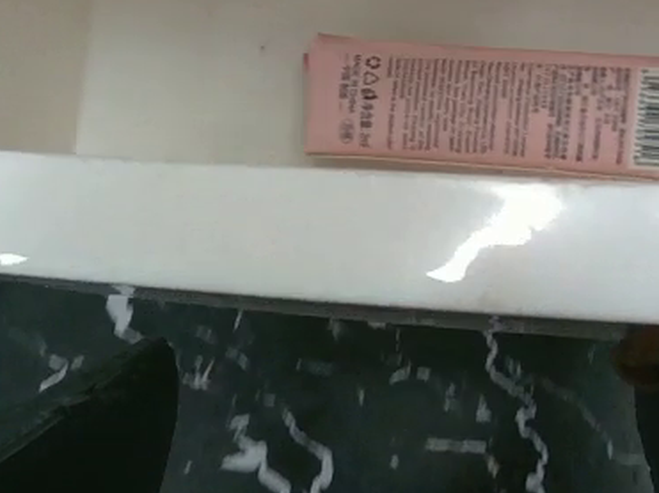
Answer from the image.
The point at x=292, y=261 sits 86 mm from the camera.
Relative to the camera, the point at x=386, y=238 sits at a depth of 84 mm.
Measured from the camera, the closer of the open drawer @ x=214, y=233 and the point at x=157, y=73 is the open drawer @ x=214, y=233.
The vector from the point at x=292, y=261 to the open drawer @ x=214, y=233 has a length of 10 mm.
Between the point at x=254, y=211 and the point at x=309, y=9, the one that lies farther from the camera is the point at x=309, y=9.
